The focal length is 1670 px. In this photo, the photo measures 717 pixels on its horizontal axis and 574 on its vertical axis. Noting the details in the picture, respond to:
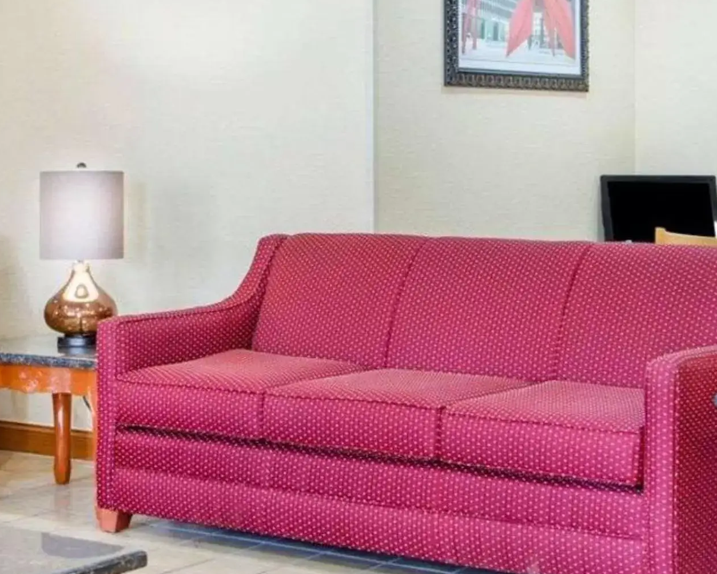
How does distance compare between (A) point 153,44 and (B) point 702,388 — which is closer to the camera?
(B) point 702,388

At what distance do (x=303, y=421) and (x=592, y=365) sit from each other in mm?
846

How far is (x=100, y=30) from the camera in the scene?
6406mm

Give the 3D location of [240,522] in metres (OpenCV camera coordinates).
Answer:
(-0.34, 0.69, 4.94)

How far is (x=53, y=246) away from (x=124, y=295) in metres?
0.67

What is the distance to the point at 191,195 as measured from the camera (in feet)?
20.4

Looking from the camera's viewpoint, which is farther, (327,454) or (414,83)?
(414,83)

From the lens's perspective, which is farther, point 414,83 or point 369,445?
point 414,83

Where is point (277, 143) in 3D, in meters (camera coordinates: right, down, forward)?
(-0.29, -0.51, 5.97)

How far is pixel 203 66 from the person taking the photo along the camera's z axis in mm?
6132

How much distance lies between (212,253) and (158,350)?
3.25 feet

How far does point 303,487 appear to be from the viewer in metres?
4.80

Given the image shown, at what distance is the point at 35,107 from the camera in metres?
6.62

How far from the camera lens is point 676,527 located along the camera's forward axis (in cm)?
411

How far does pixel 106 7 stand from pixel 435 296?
200cm

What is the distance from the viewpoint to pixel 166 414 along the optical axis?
5.06 metres

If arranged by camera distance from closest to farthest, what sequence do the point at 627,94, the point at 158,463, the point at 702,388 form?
1. the point at 702,388
2. the point at 158,463
3. the point at 627,94

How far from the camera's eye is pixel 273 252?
5.67 m

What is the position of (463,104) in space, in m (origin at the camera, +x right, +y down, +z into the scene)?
(0.39, -0.67, 6.14)

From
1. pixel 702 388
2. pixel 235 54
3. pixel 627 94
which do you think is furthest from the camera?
pixel 627 94

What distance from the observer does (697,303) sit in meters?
4.69

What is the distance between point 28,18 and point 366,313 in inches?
84.9

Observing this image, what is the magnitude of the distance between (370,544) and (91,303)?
59.8 inches
